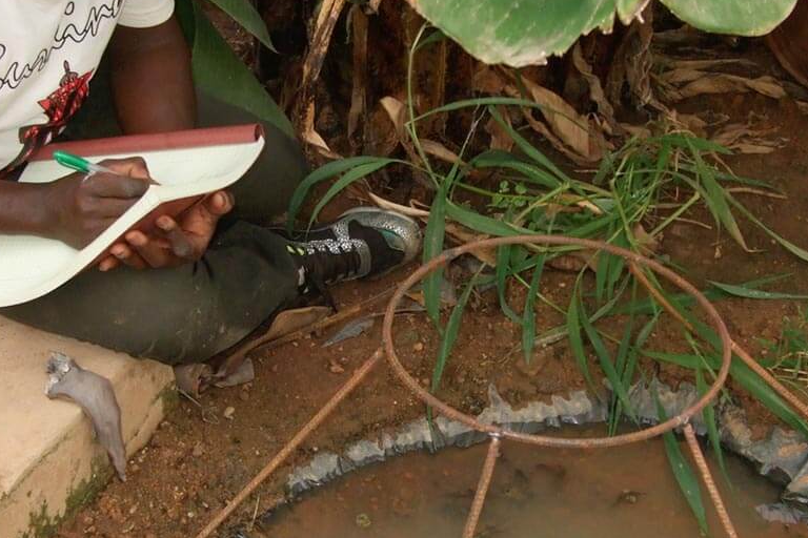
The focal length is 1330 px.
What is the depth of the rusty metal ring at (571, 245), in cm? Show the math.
Opposite edges: (381, 322), (730, 360)
Physical size ≈ 39.6 cm
Apparent size = √((730 − 381)² + (360 − 322)²) = 351 px
Distance = focal length × physical size ÷ apparent size = 1330 × 39.6 ÷ 351 = 150.1 cm
